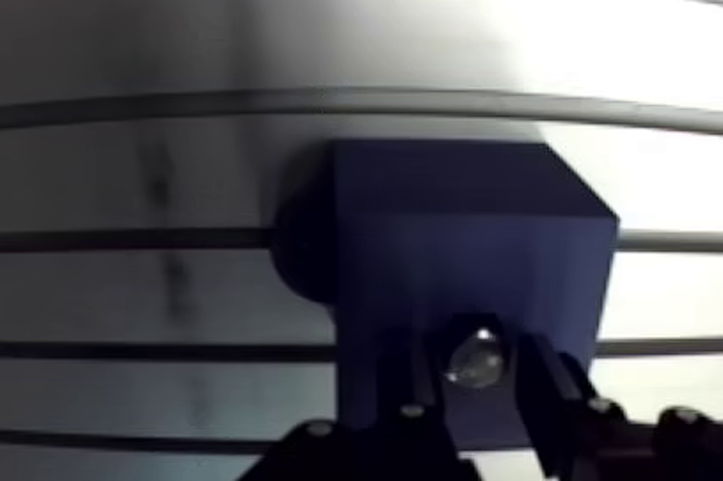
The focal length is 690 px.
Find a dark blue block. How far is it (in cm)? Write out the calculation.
Location: (475, 228)
Edge pixels: (338, 283), (606, 275)
Size in pixels = sqrt((606 - 338)^2 + (283 - 275)^2) = 268 px
True size: about 7.2 cm
Distance = focal length * true size / size in pixels = 690 * 7.2 / 268 = 18.5 cm
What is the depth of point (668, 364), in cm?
27.9
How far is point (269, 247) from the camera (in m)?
0.248
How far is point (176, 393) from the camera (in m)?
0.278
